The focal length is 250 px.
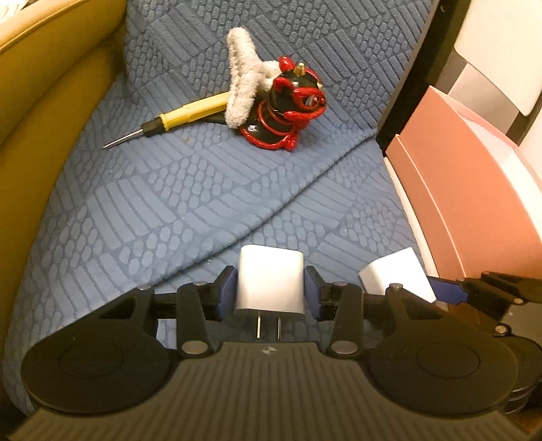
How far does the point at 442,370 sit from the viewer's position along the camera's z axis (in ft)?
0.142

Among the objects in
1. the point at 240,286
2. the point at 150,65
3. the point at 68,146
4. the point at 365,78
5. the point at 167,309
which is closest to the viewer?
the point at 167,309

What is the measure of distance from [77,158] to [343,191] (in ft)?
0.919

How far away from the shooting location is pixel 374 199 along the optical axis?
268mm

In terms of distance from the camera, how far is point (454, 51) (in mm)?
224

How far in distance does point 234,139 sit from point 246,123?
21 millimetres

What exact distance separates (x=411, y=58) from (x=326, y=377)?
0.361 meters

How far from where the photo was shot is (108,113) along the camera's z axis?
0.773 feet

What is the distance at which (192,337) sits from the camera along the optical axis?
0.064 meters

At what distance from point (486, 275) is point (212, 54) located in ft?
1.169

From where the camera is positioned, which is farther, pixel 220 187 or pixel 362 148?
pixel 362 148

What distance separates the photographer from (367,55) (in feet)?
0.861

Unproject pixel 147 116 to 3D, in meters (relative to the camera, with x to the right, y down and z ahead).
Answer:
(-0.147, -0.110, 0.257)

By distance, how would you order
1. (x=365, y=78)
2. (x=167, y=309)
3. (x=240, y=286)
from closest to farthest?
(x=167, y=309)
(x=240, y=286)
(x=365, y=78)

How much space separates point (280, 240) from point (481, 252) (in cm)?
19.3

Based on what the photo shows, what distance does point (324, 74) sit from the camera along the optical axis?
0.287m

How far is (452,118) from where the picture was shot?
221mm

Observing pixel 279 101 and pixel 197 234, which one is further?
pixel 279 101

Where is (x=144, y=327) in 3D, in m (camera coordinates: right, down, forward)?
(-0.041, 0.036, 0.067)

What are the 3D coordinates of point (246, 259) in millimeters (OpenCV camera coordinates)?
(-16, 26, 139)

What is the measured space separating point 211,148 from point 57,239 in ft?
0.581

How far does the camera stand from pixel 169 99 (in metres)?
0.269
